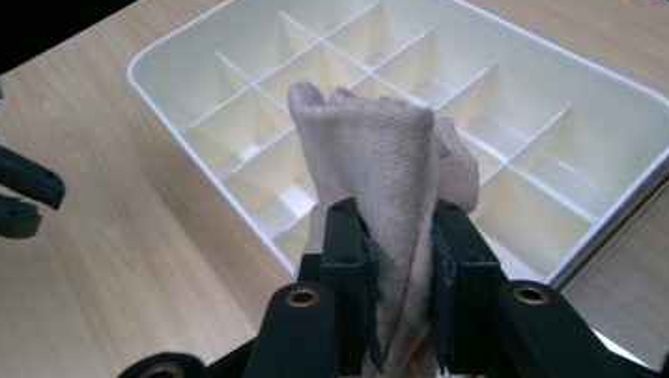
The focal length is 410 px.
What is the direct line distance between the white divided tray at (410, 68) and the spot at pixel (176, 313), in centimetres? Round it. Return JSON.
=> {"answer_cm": 24}
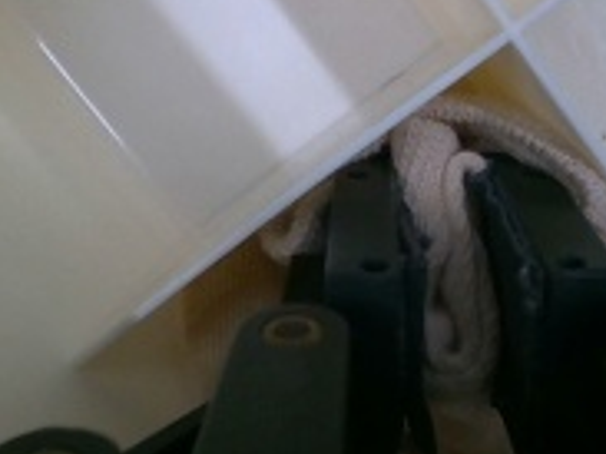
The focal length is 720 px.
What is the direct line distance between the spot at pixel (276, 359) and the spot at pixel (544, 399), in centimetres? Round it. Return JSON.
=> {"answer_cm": 3}
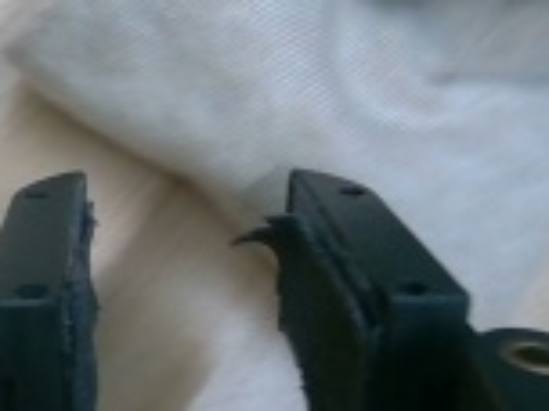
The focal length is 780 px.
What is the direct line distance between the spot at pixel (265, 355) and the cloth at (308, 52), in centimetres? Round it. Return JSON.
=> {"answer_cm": 5}
